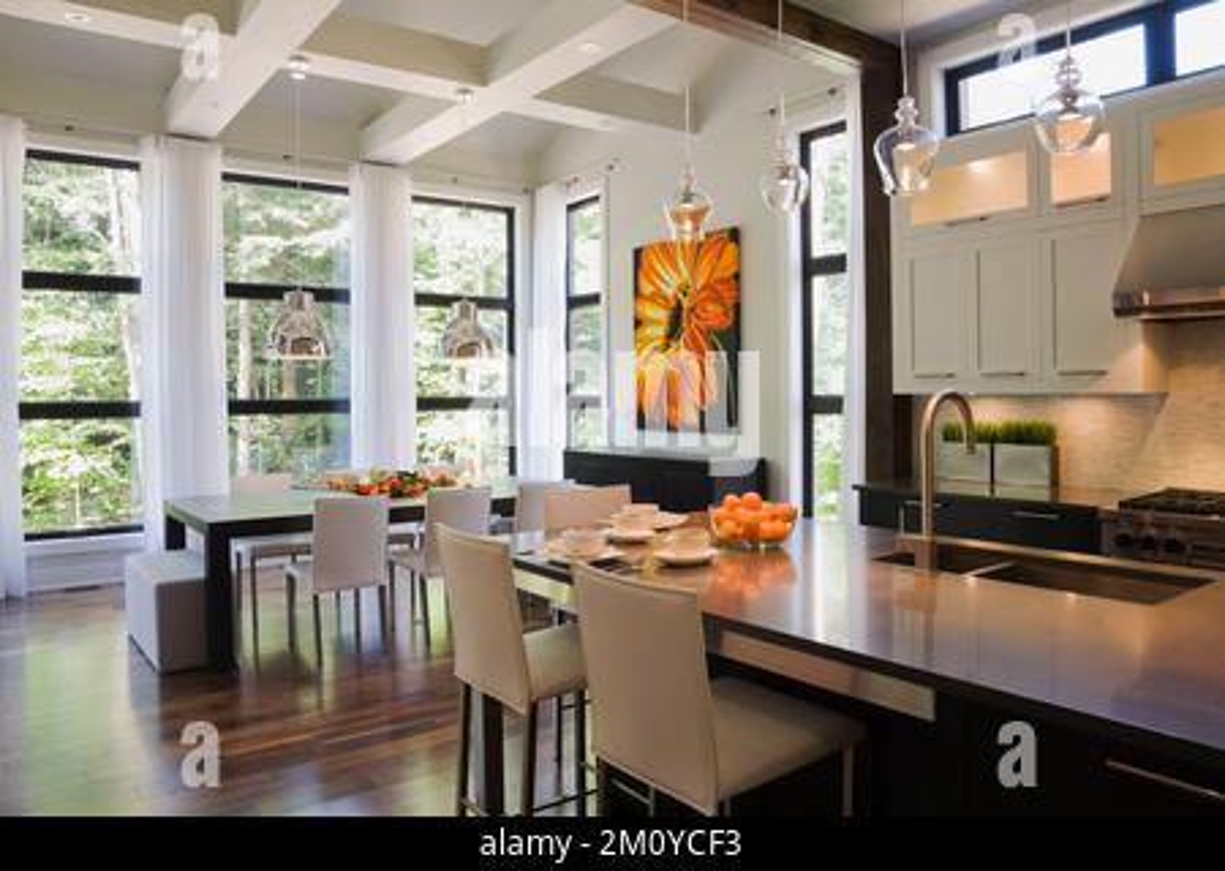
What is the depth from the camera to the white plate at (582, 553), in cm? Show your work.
Opposite edges: (541, 553), (624, 556)
True span across the line of sight ≈ 23.8 cm
Span in the image = √((624 - 541)² + (556 - 553)²) = 83 px
Focal length ≈ 900 px
Distance from the camera = focal length × true span / span in the image = 900 × 23.8 / 83 = 258.1 cm
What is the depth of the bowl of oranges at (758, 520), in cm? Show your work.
Opposite edges: (708, 512), (795, 525)
True span across the line of sight ≈ 26.9 cm
Span in the image = √((795 - 708)² + (525 - 512)²) = 88 px
Distance from the camera = focal length × true span / span in the image = 900 × 26.9 / 88 = 275.1 cm
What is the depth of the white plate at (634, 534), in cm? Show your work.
Opposite edges: (606, 535), (654, 536)
True span across the line of sight ≈ 15.0 cm
Span in the image = √((654 - 606)² + (536 - 535)²) = 48 px
Distance from the camera = focal length × true span / span in the image = 900 × 15.0 / 48 = 281.2 cm
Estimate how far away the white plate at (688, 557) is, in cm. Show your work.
Opposite edges: (653, 556), (716, 555)
True span across the line of sight ≈ 17.2 cm
Span in the image = √((716 - 653)² + (556 - 555)²) = 63 px
Distance from the camera = focal length × true span / span in the image = 900 × 17.2 / 63 = 245.7 cm
